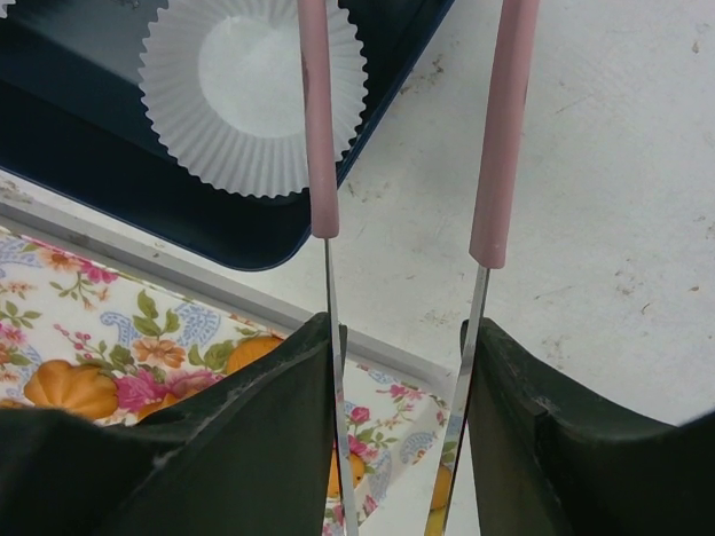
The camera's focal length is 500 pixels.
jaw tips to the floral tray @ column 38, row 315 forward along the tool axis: 5 cm
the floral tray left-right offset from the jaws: left 18 cm
